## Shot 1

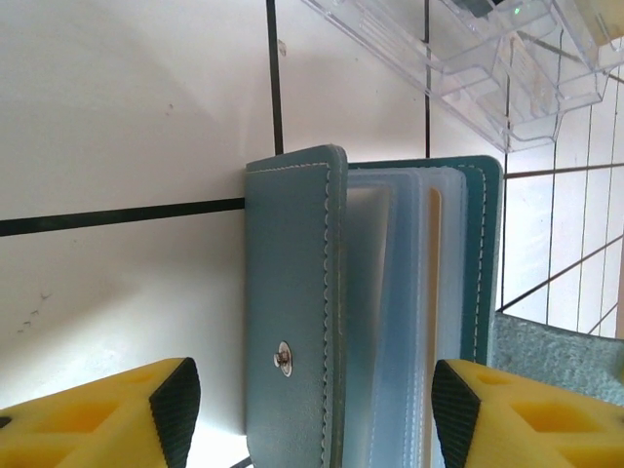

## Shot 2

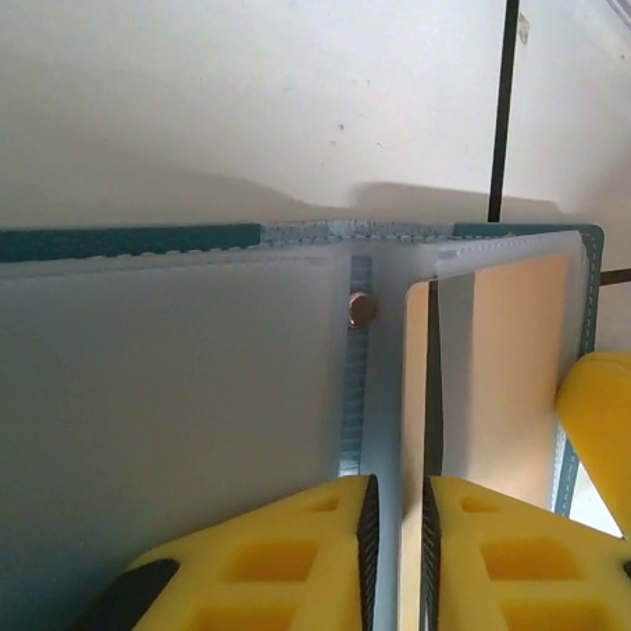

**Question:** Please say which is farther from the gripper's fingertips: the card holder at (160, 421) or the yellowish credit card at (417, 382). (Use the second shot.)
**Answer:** The card holder

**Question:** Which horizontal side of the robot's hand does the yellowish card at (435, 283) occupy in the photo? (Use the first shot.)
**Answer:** Right

